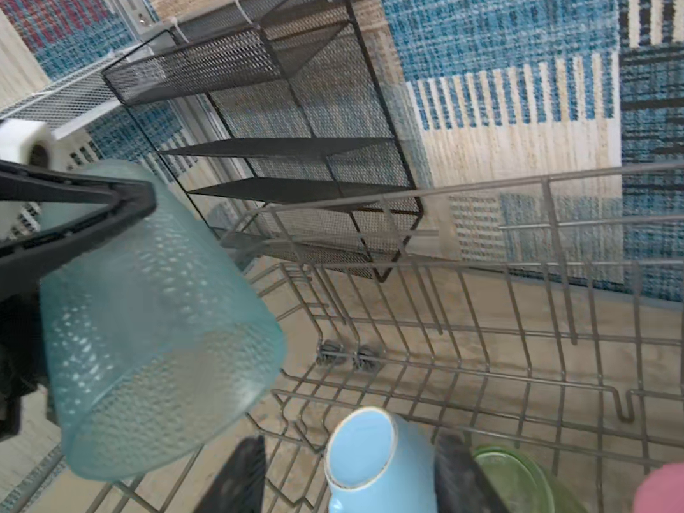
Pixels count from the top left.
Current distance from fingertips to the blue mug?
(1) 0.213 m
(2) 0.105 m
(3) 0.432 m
1
